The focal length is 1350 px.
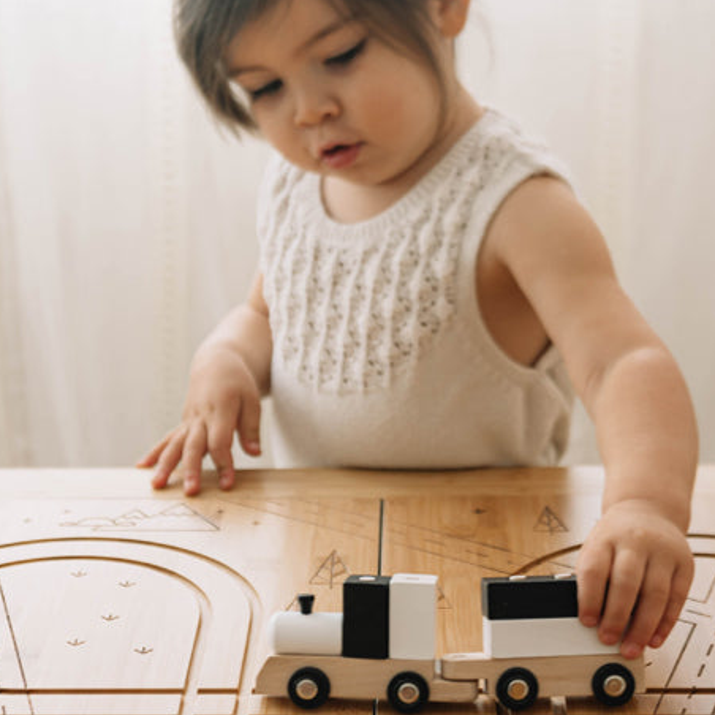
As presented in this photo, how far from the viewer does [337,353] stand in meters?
1.07

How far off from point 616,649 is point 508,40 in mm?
1077

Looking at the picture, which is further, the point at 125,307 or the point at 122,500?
the point at 125,307

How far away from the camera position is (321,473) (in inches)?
37.4

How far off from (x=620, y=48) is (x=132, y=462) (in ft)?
2.59

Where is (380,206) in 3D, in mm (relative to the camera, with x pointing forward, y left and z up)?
(1058, -18, 117)

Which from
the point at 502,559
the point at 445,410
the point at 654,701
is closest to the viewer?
the point at 654,701

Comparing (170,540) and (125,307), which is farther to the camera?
(125,307)

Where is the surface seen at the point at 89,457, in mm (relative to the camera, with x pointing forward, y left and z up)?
(1736, 347, -130)

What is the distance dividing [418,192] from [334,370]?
156 mm

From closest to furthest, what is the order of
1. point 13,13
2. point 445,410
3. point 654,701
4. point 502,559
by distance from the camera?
point 654,701 → point 502,559 → point 445,410 → point 13,13

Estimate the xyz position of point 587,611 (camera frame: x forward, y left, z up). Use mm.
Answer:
(672, -115, -127)

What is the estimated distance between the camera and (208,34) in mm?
928

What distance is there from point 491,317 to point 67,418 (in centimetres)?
85

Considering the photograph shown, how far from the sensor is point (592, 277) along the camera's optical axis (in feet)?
3.05

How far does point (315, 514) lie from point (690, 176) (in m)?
0.93

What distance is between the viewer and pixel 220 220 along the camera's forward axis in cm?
165

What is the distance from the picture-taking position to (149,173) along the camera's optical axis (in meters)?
1.64

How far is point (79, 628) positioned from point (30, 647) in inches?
1.2

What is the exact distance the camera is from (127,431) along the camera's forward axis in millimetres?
1744

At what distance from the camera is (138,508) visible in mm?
904

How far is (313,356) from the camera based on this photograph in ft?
3.56

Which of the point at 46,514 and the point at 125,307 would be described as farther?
the point at 125,307
